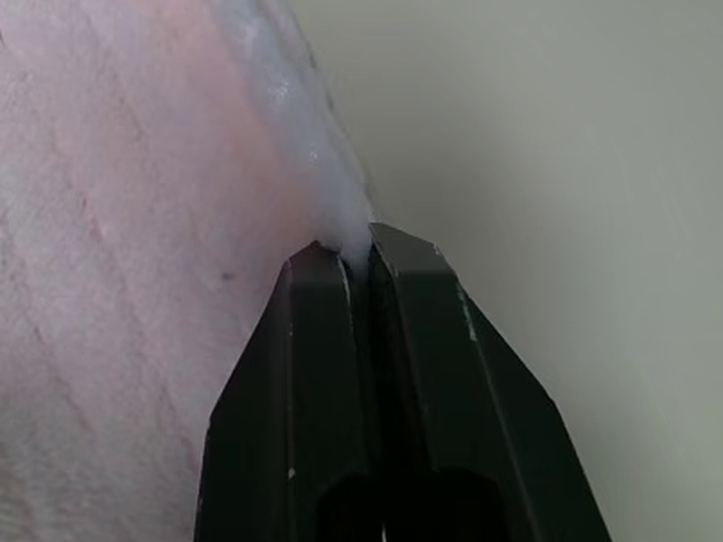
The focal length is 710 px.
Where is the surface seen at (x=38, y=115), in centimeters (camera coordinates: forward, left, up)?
(10.2, 4.9, 2.3)

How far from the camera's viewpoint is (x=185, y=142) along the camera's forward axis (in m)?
0.103

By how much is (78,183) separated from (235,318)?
0.102 feet

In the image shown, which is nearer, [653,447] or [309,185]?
[309,185]

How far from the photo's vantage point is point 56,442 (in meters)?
0.088

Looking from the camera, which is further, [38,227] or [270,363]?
[38,227]

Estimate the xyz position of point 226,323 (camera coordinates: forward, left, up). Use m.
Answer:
(0.097, 0.018, -0.007)

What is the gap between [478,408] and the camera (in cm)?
6.6

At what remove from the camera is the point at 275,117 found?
99 mm

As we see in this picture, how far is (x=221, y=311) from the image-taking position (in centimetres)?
9.7

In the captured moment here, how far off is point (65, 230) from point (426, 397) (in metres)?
0.059

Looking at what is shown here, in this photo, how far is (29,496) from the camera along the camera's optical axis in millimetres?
85

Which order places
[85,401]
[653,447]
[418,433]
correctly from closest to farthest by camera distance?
[418,433]
[85,401]
[653,447]

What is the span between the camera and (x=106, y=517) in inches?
3.43

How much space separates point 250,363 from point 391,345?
1.4cm

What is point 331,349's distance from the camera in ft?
0.228

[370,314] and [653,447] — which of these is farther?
[653,447]

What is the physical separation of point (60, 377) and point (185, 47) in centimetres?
5.2

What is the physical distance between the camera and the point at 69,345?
0.091 m

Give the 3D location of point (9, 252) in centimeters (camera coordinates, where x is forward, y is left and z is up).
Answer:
(9.4, 4.8, 0.2)

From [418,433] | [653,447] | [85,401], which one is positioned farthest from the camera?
[653,447]

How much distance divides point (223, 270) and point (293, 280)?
0.024 meters
